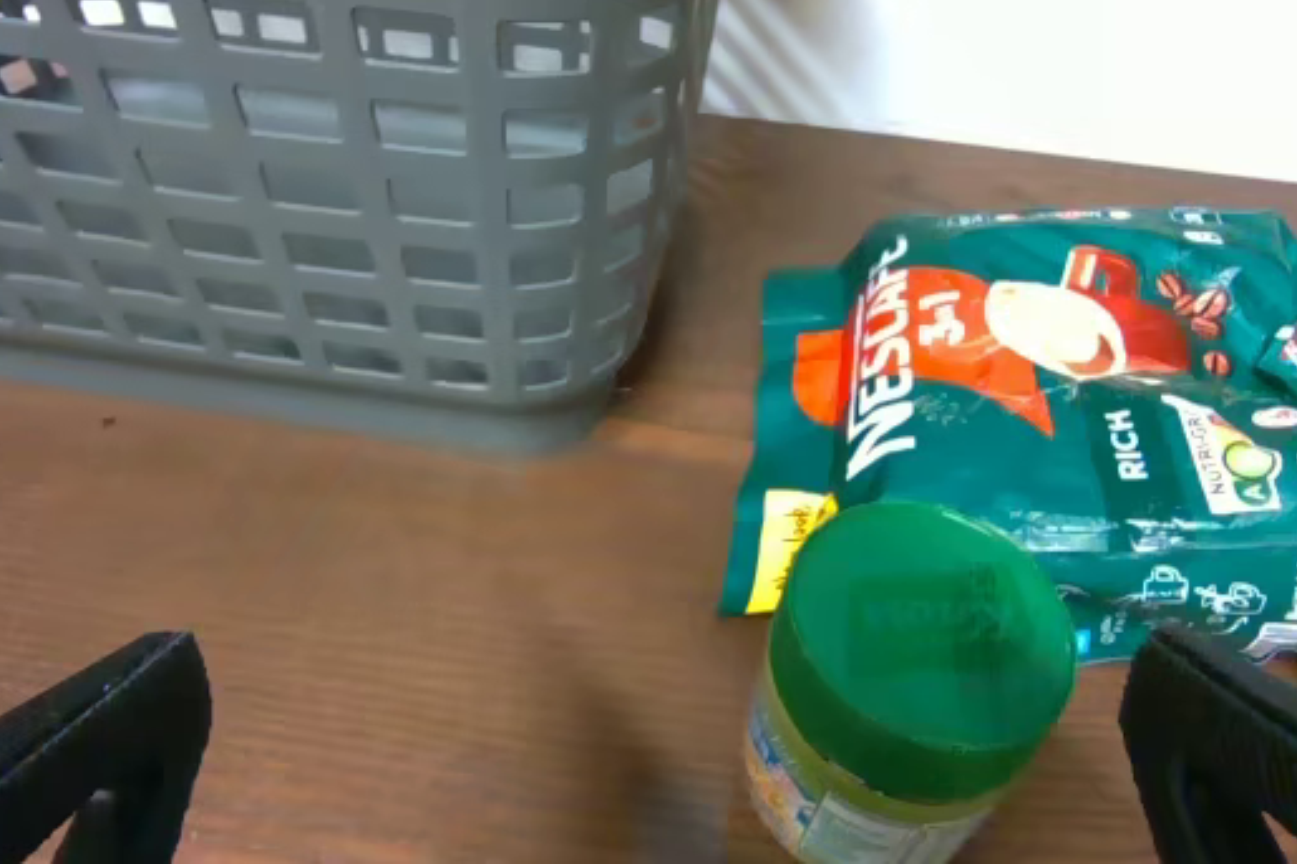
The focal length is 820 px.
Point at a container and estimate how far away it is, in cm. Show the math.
Position in the image: (915, 688)
Endpoints: (769, 645), (1035, 745)
Size in the image = sqrt((1035 - 769)^2 + (745 - 645)^2) = 284 px
True size ≈ 5.8 cm
Distance = focal length * true size / size in the image = 820 * 5.8 / 284 = 16.7 cm
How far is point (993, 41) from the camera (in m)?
0.545
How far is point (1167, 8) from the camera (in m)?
0.519
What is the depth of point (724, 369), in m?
0.376
